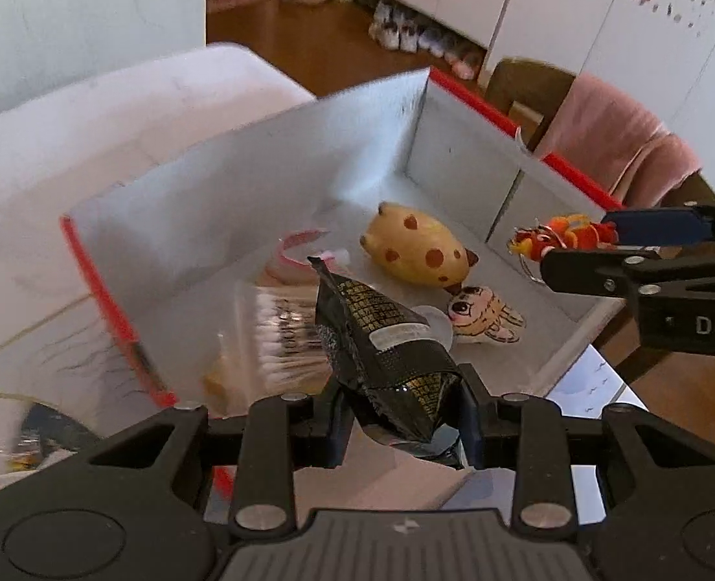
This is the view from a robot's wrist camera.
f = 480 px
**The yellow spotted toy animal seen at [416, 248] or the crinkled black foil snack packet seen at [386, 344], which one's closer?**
Pretty sure it's the crinkled black foil snack packet.

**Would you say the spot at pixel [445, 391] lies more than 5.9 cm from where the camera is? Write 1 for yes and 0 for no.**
1

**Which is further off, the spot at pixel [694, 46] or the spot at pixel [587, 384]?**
Probably the spot at pixel [694, 46].

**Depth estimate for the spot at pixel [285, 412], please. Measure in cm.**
The spot at pixel [285, 412] sits about 9.5 cm away.

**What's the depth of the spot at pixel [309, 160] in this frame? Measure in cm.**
About 31.6 cm from the camera.

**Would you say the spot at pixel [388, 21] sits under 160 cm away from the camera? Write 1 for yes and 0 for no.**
0

